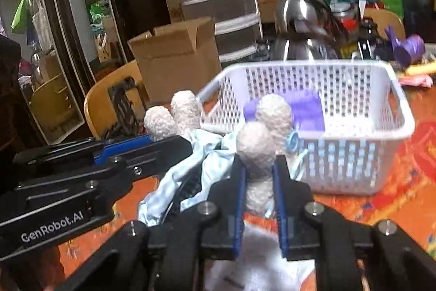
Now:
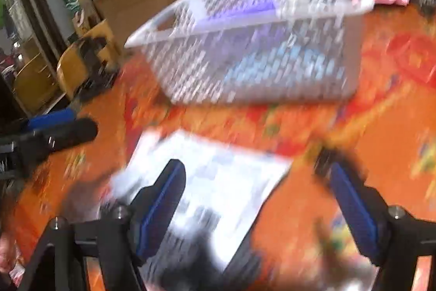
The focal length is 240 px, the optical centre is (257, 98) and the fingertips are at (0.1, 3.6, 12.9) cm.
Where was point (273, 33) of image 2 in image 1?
[325, 147]
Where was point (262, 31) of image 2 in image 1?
[315, 145]
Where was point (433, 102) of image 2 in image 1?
out of view
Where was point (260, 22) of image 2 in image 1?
[313, 137]
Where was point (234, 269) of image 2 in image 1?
out of view
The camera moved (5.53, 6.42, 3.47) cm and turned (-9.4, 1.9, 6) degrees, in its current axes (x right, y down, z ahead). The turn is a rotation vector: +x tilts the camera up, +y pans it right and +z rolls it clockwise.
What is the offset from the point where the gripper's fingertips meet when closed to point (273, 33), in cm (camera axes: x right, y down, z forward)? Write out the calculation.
Match in image 1: (325, 147)
Lens distortion: small
With the camera's turn undone = (325, 147) rotated by (9.4, -1.9, -6) degrees = (318, 100)
Disparity in y = 100 - 33 = 67 px
Pixels from centre = 100 - 98 = 2 px
Depth = (focal length * move down - pixels from centre * move ahead) / disparity = (240 * 6.42 - 2 * 3.47) / 67 = (1540.8 - 6.94) / 67 = 1533.86 / 67 = 22.9 cm
Right of the camera: about 1.6 cm
Down from the camera: about -6.4 cm
From the fingertips = (right, down, depth) - fingertips = (1.6, -6.4, 22.9) - (0.1, 3.6, 12.9) = (1.5, -10.0, 10.0) cm
Between the fingers? no
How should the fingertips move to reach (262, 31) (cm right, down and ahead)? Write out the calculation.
Match in image 1: (315, 145)
Lens distortion: small
With the camera's turn undone = (315, 145) rotated by (9.4, -1.9, -6) degrees = (308, 99)
Disparity in y = 99 - 31 = 68 px
Pixels from centre = 99 - 98 = 1 px
Depth = (focal length * move down - pixels from centre * move ahead) / disparity = (240 * 6.42 - 1 * 3.47) / 68 = (1540.8 - 3.47) / 68 = 1537.33 / 68 = 22.6 cm
Right of the camera: about 0.4 cm
Down from the camera: about -6.6 cm
From the fingertips = (right, down, depth) - fingertips = (0.4, -6.6, 22.6) - (0.1, 3.6, 12.9) = (0.3, -10.2, 9.7) cm
Between the fingers? no
